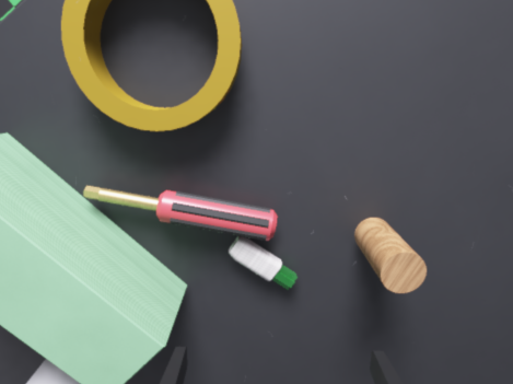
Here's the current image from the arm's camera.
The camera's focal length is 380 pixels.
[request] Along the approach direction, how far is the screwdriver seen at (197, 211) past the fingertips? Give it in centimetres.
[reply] 10.8 cm
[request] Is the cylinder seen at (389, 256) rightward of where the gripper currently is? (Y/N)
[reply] Y
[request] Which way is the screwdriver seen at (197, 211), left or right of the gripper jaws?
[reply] left
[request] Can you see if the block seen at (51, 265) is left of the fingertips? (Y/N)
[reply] Y
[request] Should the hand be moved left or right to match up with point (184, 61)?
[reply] left
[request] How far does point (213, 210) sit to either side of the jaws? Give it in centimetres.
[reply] left 3.6 cm
